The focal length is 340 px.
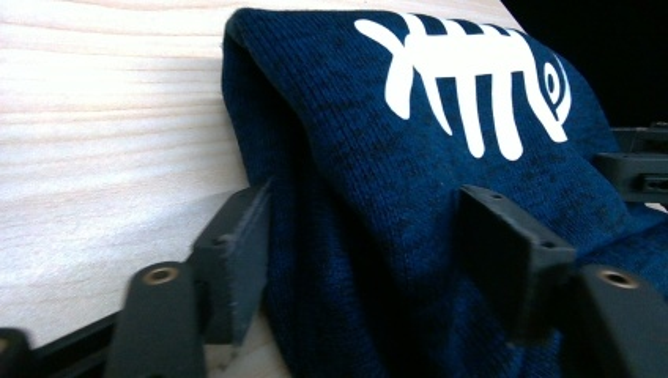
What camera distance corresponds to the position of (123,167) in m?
0.11

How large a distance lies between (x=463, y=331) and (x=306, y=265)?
0.04 metres

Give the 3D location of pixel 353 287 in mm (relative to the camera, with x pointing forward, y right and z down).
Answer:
(81, 5, 23)

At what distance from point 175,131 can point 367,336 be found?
0.09 metres

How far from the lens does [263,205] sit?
85 mm

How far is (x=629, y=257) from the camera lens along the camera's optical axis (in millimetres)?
124

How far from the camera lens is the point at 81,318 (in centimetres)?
8.4

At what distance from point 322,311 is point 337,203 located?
0.03 m

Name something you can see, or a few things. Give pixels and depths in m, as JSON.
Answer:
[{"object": "garment", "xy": [378, 181], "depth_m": 0.079}]

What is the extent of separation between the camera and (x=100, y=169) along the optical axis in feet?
0.34

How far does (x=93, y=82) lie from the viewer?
0.11 metres

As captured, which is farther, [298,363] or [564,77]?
[564,77]

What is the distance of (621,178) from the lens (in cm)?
16.7

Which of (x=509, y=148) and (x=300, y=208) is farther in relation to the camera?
(x=509, y=148)

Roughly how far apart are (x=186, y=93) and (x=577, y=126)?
7.38 inches

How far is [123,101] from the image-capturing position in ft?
0.38

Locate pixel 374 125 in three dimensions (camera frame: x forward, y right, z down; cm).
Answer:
(9.0, 1.1, -1.7)

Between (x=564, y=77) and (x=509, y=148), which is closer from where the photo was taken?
(x=509, y=148)
